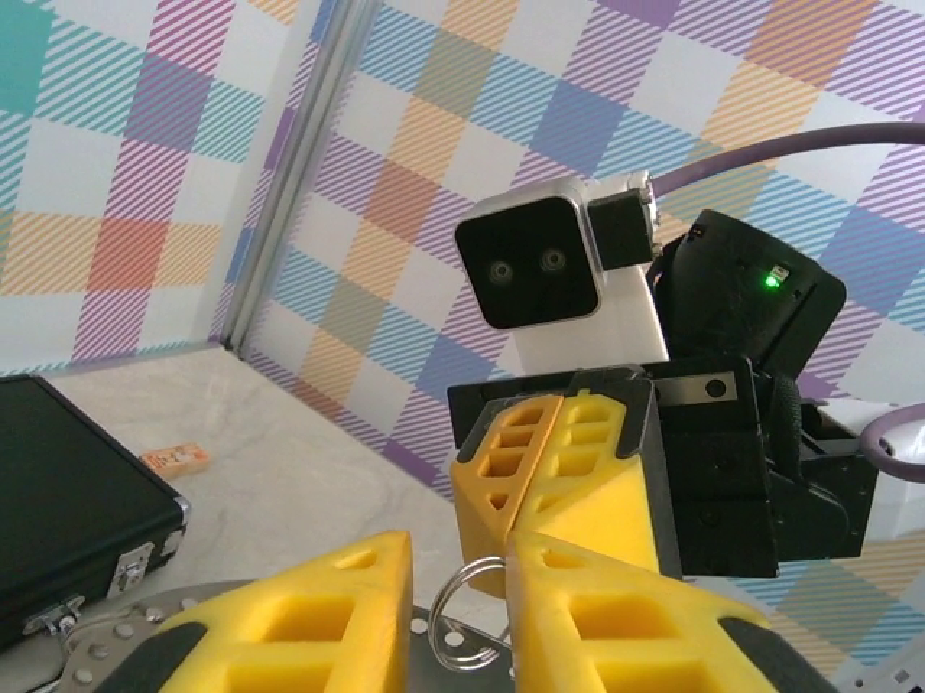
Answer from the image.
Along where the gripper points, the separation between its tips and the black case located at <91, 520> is twenty-two centimetres.
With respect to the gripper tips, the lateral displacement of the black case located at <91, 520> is twenty-four centimetres left.
